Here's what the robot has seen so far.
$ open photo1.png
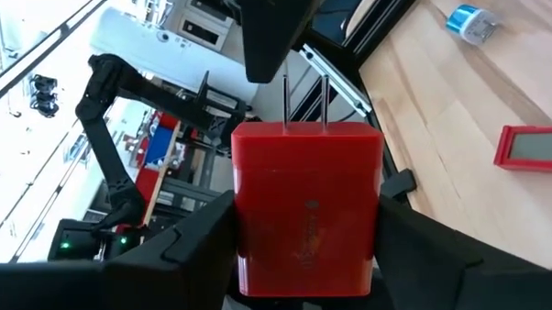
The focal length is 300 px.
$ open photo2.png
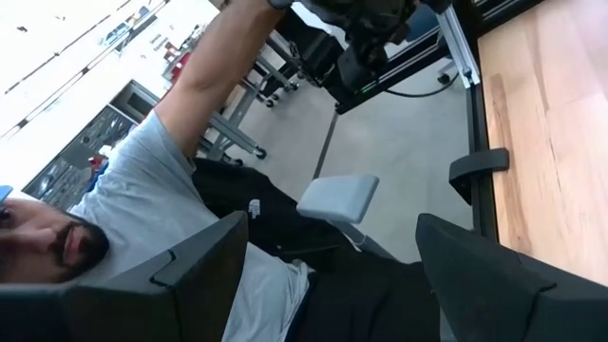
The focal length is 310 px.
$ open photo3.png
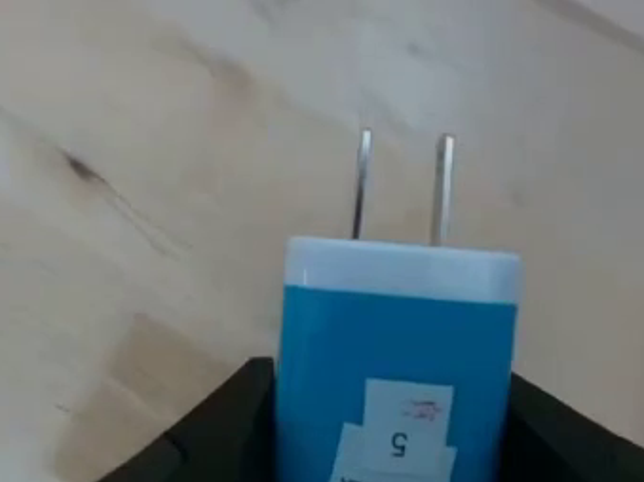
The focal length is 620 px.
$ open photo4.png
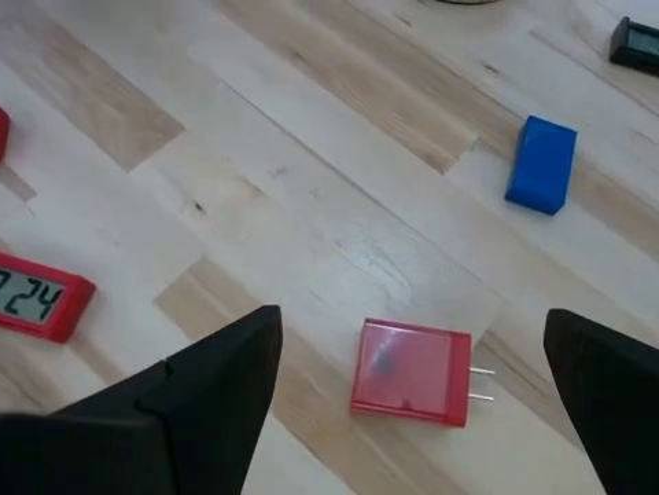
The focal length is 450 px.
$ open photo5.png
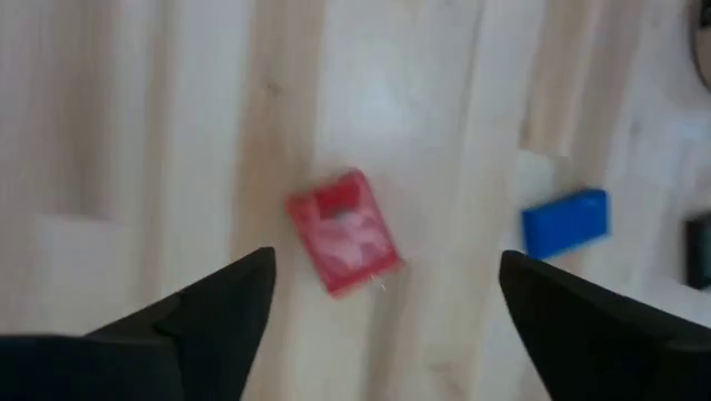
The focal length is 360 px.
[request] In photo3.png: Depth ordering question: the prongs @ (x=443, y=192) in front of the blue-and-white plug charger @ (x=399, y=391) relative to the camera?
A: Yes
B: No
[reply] B
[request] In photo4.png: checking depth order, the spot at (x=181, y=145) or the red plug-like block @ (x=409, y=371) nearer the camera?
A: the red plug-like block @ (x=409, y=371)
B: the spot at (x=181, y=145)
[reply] A
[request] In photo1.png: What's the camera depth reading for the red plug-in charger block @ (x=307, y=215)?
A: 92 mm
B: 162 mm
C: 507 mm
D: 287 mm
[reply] A
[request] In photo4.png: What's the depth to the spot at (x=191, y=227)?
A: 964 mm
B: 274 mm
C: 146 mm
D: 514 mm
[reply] B
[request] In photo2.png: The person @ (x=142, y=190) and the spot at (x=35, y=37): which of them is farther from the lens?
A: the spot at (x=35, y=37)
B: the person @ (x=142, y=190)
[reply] A
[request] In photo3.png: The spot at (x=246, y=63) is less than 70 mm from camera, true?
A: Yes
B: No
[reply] B
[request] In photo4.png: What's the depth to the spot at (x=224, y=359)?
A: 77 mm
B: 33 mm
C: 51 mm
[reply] A
